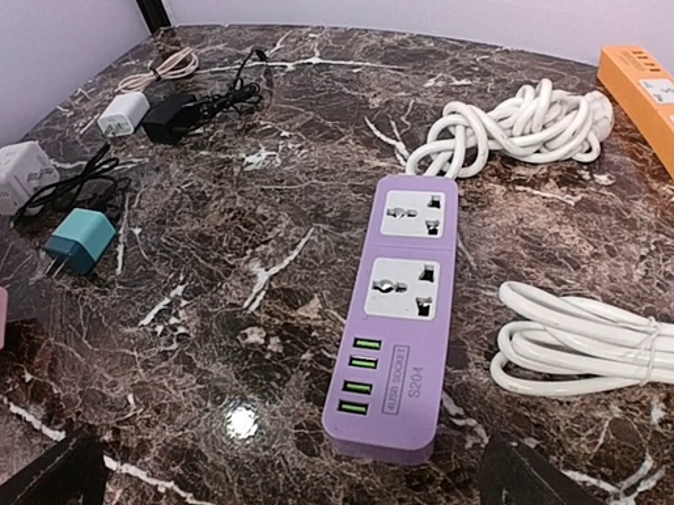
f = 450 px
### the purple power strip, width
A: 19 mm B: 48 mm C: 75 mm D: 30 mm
B

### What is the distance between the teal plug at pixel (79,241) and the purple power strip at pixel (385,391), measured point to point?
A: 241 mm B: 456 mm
A

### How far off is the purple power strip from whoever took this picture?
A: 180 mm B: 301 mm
A

